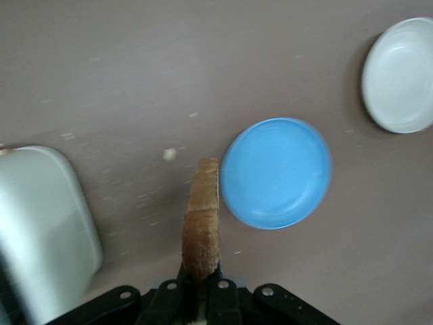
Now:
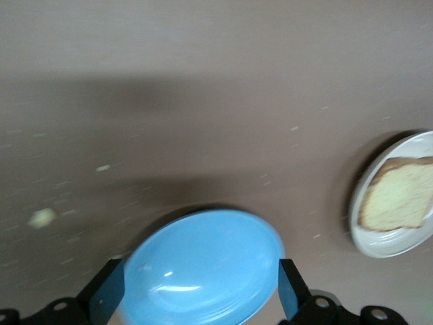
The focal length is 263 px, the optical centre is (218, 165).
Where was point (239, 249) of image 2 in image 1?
[293, 150]
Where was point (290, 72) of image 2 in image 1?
[283, 22]
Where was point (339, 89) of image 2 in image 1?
[320, 20]
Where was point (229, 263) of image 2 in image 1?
[289, 163]
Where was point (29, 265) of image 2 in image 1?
[169, 187]
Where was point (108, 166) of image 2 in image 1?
[196, 113]
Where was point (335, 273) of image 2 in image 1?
[379, 160]
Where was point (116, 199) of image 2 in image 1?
[205, 133]
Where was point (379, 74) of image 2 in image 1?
[345, 1]
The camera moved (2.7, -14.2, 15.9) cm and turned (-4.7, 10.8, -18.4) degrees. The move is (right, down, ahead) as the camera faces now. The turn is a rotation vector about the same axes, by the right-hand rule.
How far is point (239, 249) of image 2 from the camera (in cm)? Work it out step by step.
In image 1: (293, 150)
Lens distortion: small
With the camera's turn undone = (293, 150) rotated by (4.7, -10.8, 18.4) degrees = (247, 145)
Disparity in y = 145 − 249 = -104 px
Pixels from centre = 145 − 165 = -20 px
Depth = (focal length × move down − pixels from centre × move ahead) / disparity = (263 × (-14.2) − (-20) × 15.9) / (-104) = (-3734.6 − (-318)) / (-104) = -3416.6 / (-104) = 32.9 cm
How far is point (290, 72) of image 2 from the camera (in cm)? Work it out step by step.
In image 1: (283, 22)
Lens distortion: small
With the camera's turn undone = (283, 22) rotated by (4.7, -10.8, 18.4) degrees = (279, 21)
Disparity in y = 21 − 72 = -51 px
Pixels from centre = 21 − 165 = -144 px
Depth = (focal length × move down − pixels from centre × move ahead) / disparity = (263 × (-14.2) − (-144) × 15.9) / (-51) = (-3734.6 − (-2289.6)) / (-51) = -1445 / (-51) = 28.3 cm
